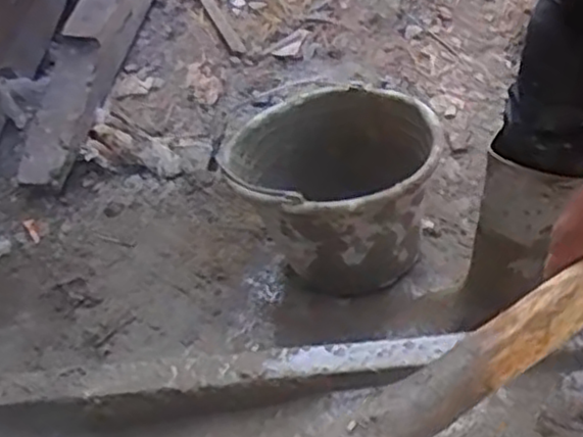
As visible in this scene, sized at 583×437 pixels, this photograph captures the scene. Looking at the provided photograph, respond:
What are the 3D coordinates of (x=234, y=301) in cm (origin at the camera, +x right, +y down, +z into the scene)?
(-8.4, 12.3, 109.8)

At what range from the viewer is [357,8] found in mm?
1644

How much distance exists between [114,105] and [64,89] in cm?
10.0

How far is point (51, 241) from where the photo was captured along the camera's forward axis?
4.067 ft

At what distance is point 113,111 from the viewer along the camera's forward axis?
4.648 feet

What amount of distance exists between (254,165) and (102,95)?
19.30 inches

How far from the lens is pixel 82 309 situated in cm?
112.6

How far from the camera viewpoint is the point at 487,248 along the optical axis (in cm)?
91.0

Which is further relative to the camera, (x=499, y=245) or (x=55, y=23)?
(x=55, y=23)

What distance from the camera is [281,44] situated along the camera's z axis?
156.5 centimetres

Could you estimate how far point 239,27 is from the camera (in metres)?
1.614

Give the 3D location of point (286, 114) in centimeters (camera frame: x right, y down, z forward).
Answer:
(-0.8, -15.7, 112.1)

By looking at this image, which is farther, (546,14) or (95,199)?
(95,199)

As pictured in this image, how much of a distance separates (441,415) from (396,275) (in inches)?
24.82

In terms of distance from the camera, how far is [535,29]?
0.658m

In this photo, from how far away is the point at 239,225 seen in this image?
1.215 meters

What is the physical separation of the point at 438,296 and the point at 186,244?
1.382 ft

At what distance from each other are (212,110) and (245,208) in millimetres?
283

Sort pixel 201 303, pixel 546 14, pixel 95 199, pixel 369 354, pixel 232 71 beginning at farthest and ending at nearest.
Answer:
1. pixel 232 71
2. pixel 95 199
3. pixel 201 303
4. pixel 369 354
5. pixel 546 14

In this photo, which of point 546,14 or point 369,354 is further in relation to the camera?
point 369,354

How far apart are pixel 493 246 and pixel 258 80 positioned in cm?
72.9

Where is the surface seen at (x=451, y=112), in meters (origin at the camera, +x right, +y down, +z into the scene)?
(0.303, -0.200, 1.384)

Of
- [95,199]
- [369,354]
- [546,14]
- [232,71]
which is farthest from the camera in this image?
[232,71]
